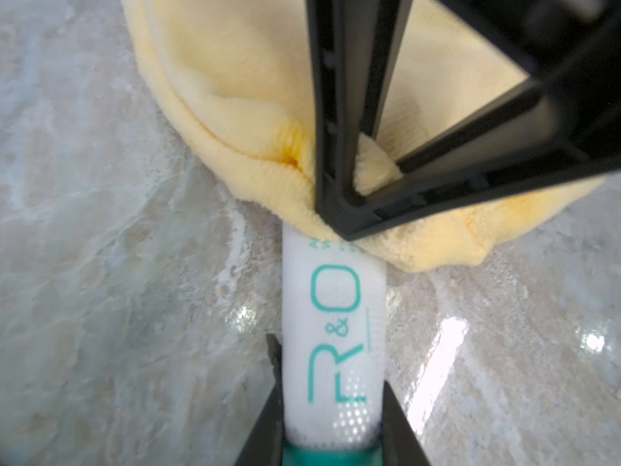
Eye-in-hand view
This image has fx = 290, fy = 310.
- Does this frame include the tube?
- yes
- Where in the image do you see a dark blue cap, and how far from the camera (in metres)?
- I don't see any dark blue cap in this image.
